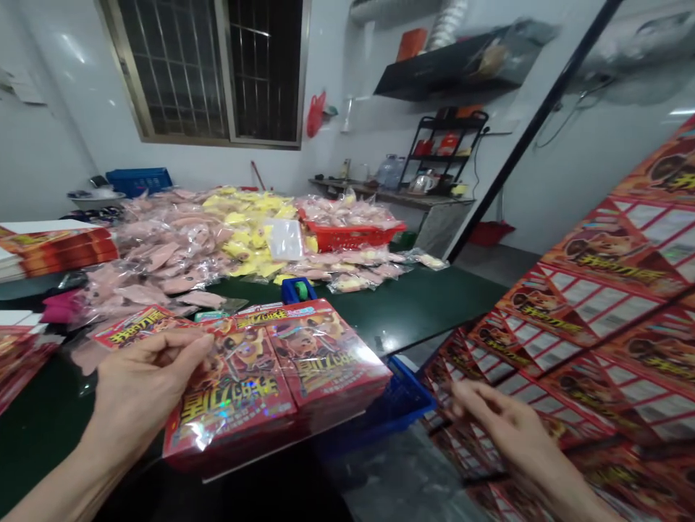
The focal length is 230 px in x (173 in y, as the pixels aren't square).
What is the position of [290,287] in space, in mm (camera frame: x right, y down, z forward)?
(-127, 79, 493)

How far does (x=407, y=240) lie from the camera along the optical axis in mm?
2462

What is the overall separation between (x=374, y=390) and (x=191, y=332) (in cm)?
20.3

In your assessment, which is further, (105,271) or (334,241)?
(334,241)

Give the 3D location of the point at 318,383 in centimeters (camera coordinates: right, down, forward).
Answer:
(-2.7, 15.3, 21.4)

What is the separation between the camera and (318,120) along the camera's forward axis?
86.39 inches

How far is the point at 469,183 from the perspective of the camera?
76.90 inches

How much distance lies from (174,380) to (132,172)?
1.852m

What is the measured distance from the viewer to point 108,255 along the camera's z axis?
0.429 meters

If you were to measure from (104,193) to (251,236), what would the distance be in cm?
97.8

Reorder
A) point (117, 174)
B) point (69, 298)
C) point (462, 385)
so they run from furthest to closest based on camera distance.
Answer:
point (117, 174)
point (69, 298)
point (462, 385)

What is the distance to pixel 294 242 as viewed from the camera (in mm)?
671

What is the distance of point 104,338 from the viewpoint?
0.278m

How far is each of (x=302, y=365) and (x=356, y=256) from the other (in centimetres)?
50.7

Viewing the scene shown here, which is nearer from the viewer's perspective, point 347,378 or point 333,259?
point 347,378

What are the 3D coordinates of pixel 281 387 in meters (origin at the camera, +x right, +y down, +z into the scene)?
(-0.061, 0.157, 0.206)

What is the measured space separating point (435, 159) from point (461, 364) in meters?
1.972

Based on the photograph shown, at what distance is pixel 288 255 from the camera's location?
644 mm

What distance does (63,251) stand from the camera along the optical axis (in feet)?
1.195

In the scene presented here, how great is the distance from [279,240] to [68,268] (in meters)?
0.495

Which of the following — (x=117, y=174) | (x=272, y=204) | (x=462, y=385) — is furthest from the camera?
(x=117, y=174)

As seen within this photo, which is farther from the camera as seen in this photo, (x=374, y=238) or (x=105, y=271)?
(x=374, y=238)

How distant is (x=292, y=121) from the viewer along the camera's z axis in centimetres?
225.1
